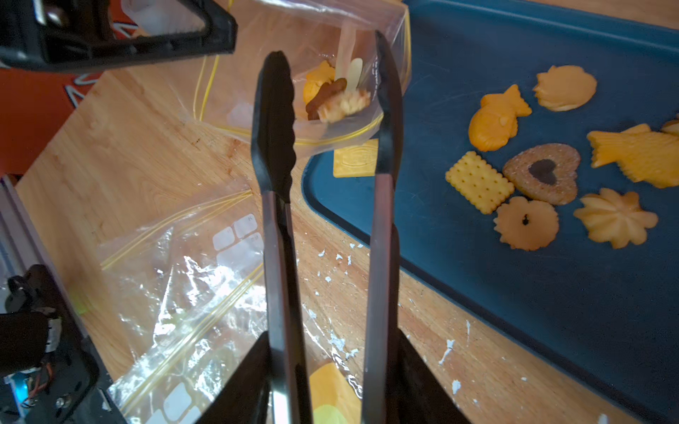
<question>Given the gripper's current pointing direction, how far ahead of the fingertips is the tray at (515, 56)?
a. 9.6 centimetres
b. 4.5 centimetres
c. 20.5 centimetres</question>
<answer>c. 20.5 centimetres</answer>
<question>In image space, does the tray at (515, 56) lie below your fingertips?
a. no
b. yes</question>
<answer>a. no</answer>
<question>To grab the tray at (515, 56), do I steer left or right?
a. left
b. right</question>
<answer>b. right</answer>
